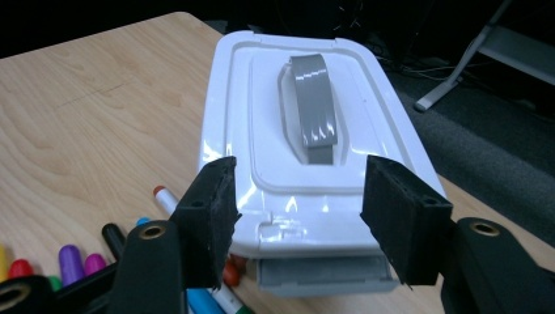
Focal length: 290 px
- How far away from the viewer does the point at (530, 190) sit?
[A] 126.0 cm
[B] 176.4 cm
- A
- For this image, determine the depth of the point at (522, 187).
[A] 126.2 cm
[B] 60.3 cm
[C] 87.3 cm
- A
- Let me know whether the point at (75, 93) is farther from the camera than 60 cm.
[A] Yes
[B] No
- B
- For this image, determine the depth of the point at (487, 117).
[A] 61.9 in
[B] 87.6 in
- A
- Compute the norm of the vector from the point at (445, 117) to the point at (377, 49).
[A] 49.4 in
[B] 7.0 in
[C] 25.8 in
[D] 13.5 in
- C
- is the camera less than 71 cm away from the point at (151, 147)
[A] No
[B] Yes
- B
